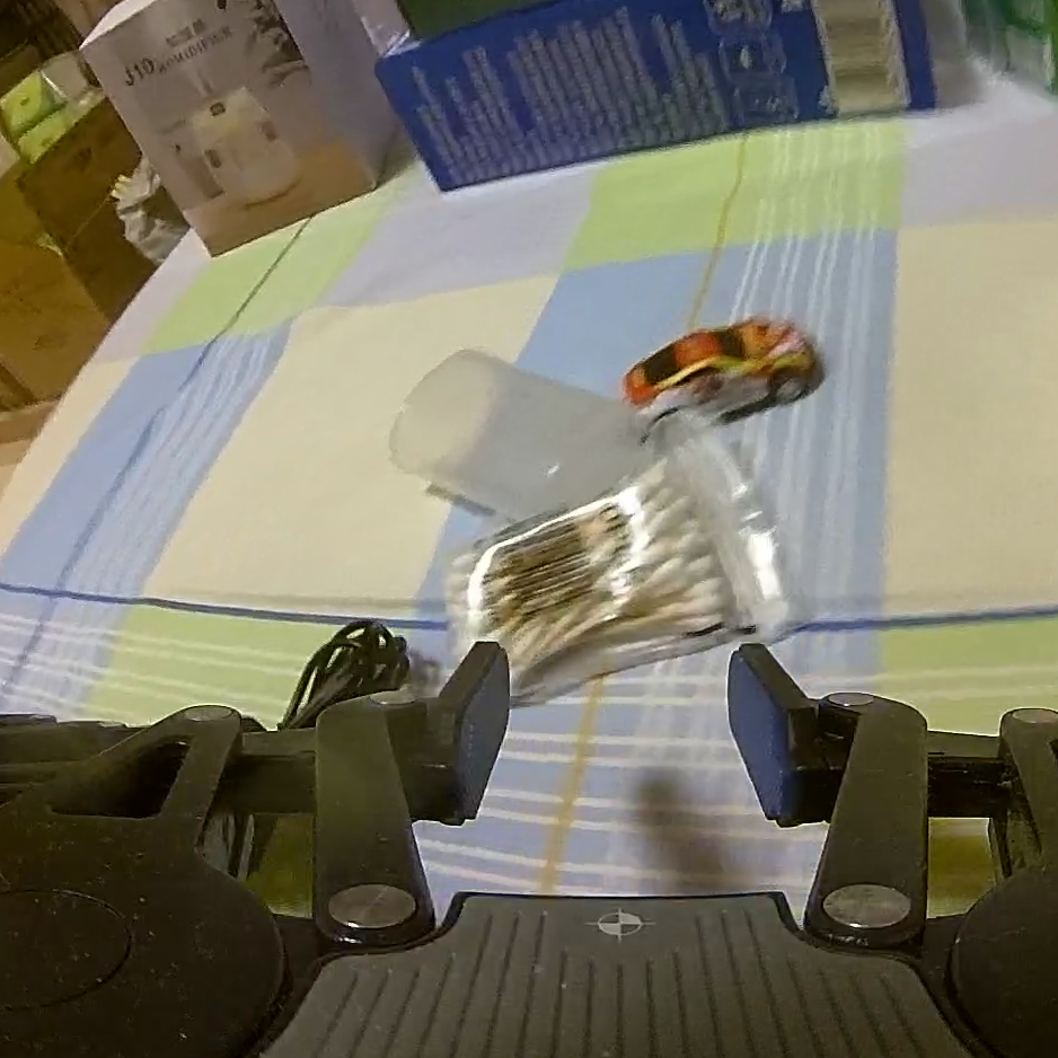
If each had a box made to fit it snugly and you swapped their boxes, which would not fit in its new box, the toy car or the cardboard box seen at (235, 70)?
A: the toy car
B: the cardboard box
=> B
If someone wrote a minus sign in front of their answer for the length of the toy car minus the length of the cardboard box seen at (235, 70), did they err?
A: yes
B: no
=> B
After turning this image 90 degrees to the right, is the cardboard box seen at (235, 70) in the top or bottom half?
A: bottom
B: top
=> B
